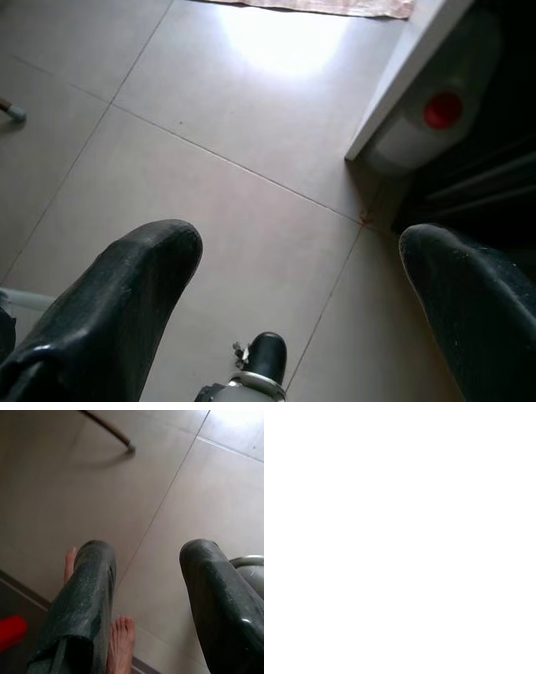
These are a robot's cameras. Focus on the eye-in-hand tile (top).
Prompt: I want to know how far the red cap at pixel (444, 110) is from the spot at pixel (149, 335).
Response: 0.45m

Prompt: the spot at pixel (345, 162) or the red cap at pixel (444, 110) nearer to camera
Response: the red cap at pixel (444, 110)

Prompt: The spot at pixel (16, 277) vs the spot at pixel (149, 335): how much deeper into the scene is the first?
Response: 0.58m

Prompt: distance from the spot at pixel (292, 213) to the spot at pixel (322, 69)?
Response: 0.31m

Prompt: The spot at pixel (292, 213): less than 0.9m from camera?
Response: yes

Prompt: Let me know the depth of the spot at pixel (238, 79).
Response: 0.70m

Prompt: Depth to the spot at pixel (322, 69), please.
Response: 0.70m

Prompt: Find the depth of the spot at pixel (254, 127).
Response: 0.69m

